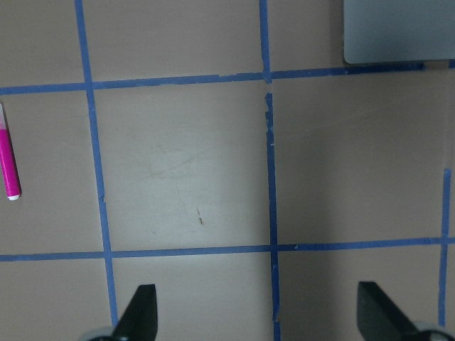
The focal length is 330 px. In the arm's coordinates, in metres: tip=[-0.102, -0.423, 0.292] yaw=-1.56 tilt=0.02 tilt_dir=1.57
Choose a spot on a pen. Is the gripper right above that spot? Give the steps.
Pen: at (7, 158)
Where the gripper would land: (243, 188)
Offset right in the image ≈ -0.324 m
Offset up in the image ≈ 0.052 m
Image right, in the arm's axes = (cos(yaw), sin(yaw)) = (cos(-1.56), sin(-1.56)) = (0.011, -1.000)
Image up, in the arm's axes = (-sin(yaw), cos(yaw)) = (1.000, 0.011)
Move = offset right · image right + offset up · image up = -0.324 · (0.011, -1.000) + 0.052 · (1.000, 0.011) = (0.048, 0.325) m
Goal = tip + move = (-0.102, -0.423) + (0.048, 0.325) = (-0.054, -0.098) m
Length of the move = √(0.048² + 0.325²) = 0.329 m
Lined up (within 0.02 m)? 0.329 ≥ 0.02, so no
